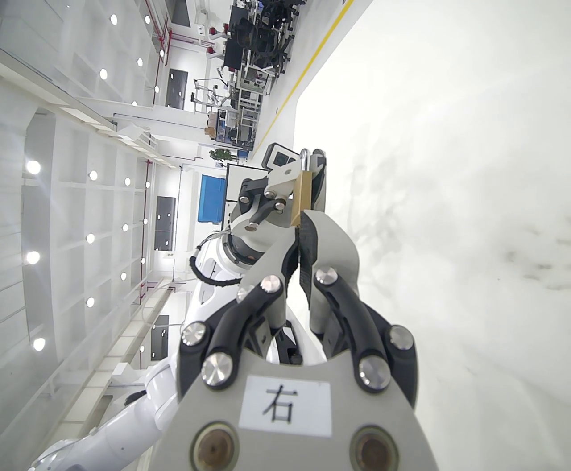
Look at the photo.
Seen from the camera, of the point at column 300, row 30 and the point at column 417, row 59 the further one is the point at column 300, row 30.
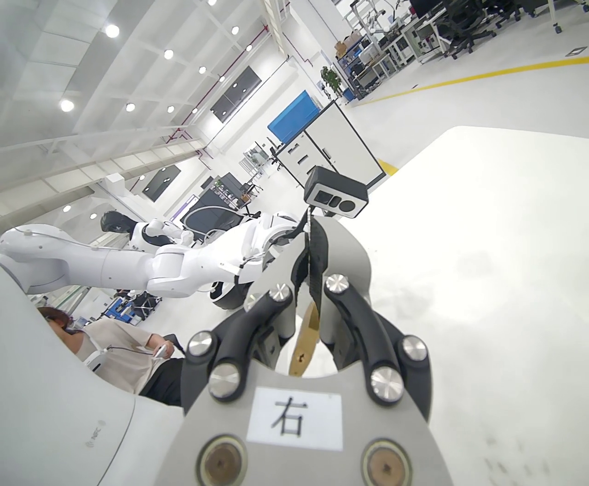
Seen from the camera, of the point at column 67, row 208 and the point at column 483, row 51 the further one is the point at column 67, row 208.
